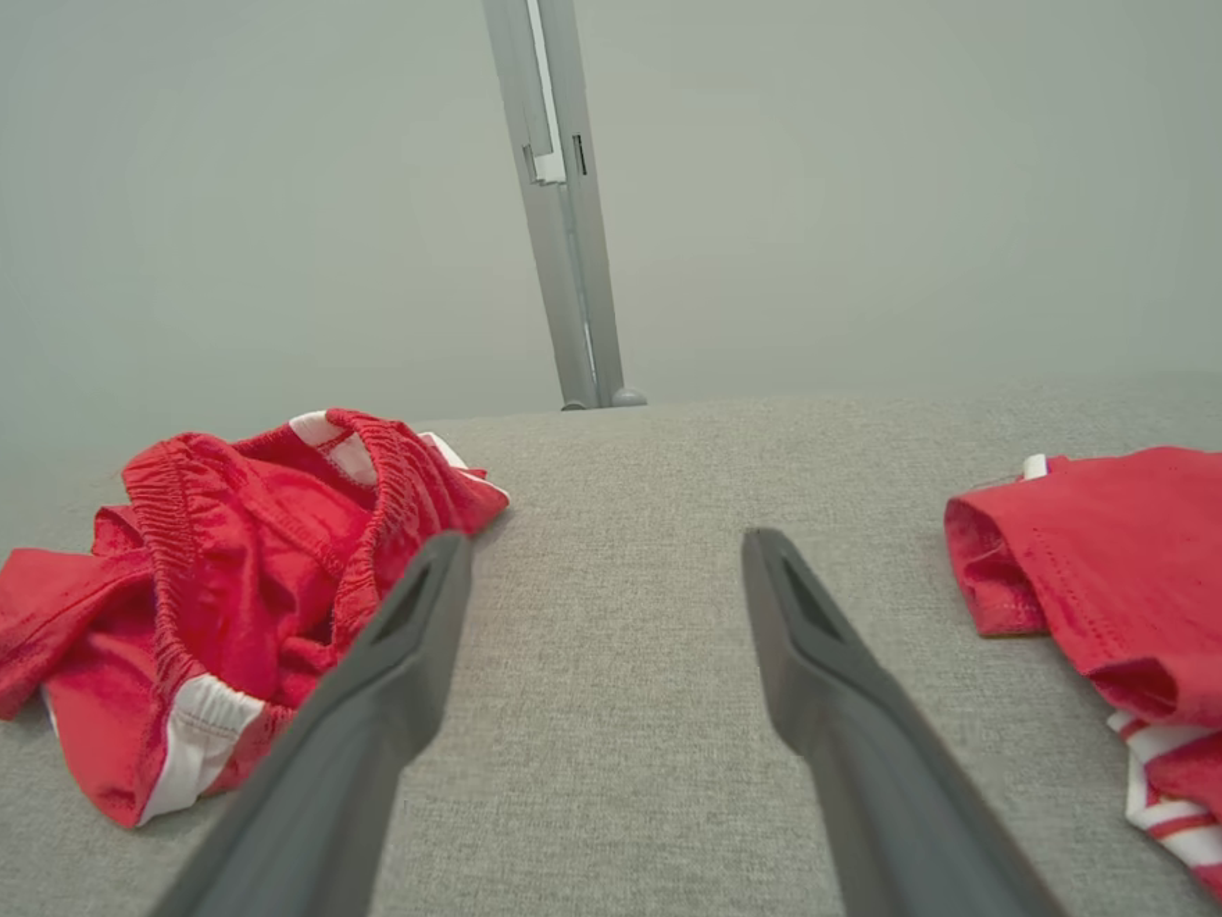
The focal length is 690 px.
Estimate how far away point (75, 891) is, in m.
0.207
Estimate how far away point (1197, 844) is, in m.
0.163
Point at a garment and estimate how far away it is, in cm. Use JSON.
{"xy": [177, 634], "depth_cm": 22.4}
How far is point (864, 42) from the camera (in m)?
0.520
